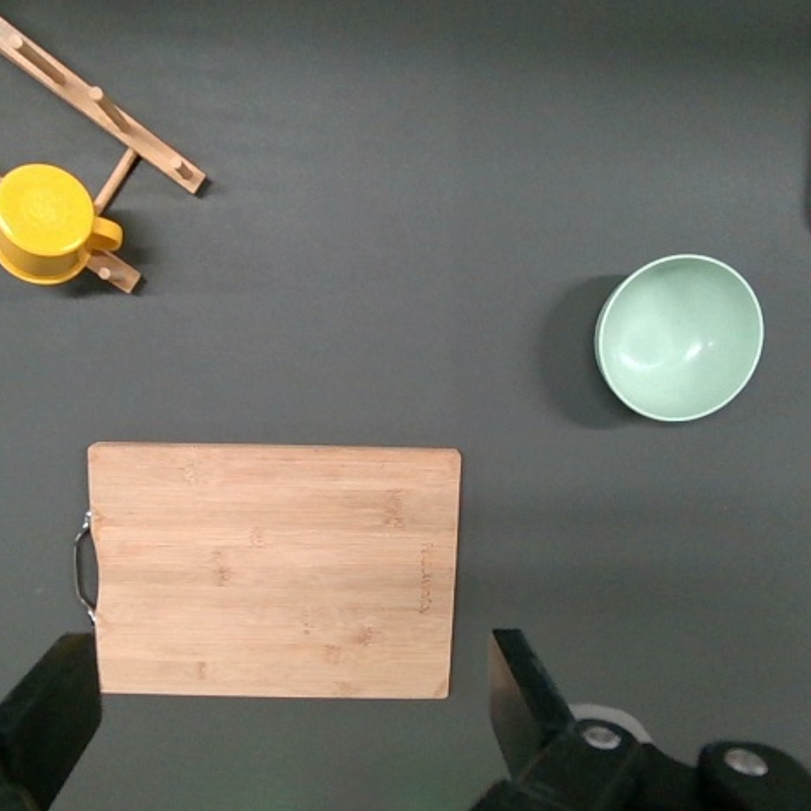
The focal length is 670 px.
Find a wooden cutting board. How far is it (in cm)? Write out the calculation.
Location: (270, 570)
Edges: (99, 568), (454, 573)
Size in the image = sqrt((454 - 99)^2 + (573 - 568)^2) = 355 px
Actual size ≈ 32.5 cm
Depth = focal length * actual size / size in the image = 670 * 32.5 / 355 = 61.3 cm
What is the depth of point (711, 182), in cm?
57.0
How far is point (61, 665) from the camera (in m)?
0.132
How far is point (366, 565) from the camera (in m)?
0.610
